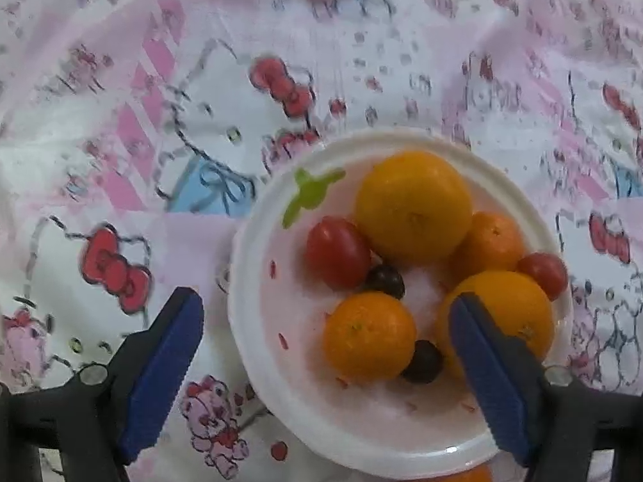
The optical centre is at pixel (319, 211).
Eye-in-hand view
Input: What is the position of the dark grape expressed in the camera frame? Axes: x right, y down, z forward. Answer in cm.
Output: (5.0, 8.6, 18.3)
